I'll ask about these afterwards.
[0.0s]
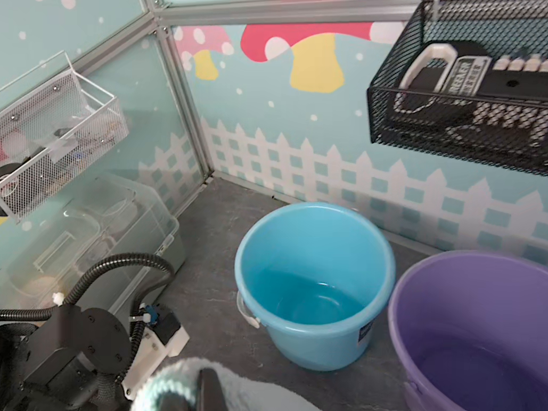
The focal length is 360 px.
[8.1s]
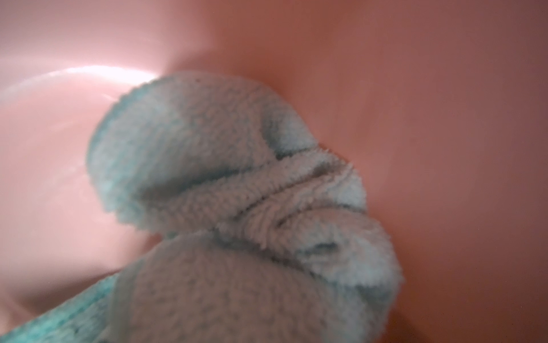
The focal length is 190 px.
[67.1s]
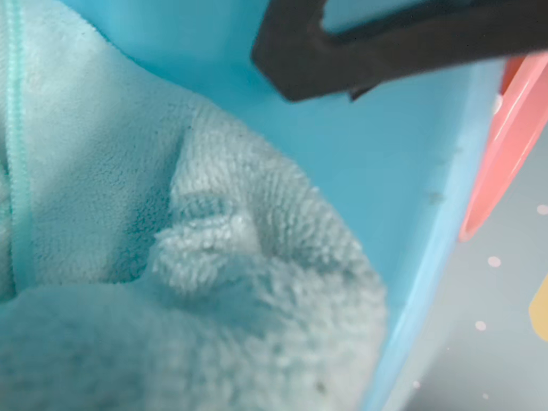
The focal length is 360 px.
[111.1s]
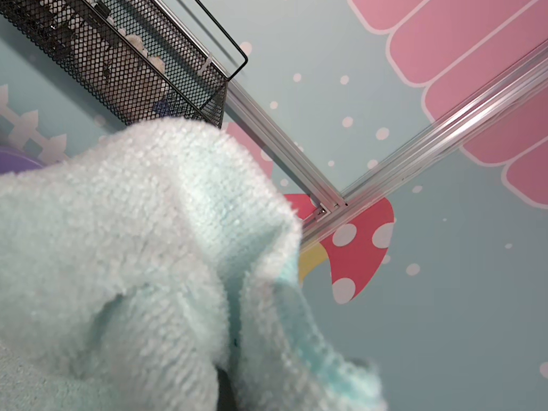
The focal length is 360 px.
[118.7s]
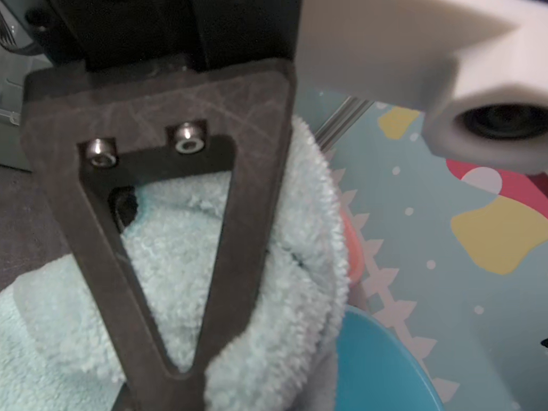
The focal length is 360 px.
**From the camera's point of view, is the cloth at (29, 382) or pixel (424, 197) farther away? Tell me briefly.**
I'd go with pixel (424, 197).

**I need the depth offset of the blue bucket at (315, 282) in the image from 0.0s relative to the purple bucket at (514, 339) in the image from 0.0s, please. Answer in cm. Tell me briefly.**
12.9 centimetres more distance.

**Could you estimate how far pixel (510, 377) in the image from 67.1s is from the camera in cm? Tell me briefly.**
Depth: 58.5 centimetres.

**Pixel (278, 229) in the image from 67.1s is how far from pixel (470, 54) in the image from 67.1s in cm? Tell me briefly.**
It's about 4.3 centimetres.

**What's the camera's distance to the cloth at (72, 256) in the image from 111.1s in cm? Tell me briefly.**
Looks like 6.6 centimetres.

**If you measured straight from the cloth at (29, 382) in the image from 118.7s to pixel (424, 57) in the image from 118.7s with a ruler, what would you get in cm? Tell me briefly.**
About 13.0 centimetres apart.

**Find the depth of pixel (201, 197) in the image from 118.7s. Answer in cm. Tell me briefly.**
9.5 centimetres from the camera.

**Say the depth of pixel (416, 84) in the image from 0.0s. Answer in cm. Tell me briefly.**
Roughly 49.0 centimetres.

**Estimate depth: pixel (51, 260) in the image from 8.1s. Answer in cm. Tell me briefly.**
Close to 9.3 centimetres.

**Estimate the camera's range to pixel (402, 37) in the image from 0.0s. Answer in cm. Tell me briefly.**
That's 47.5 centimetres.

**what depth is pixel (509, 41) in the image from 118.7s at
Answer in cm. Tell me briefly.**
Close to 9.4 centimetres.

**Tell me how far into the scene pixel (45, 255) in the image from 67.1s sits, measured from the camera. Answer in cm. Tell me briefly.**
The depth is 9.3 centimetres.

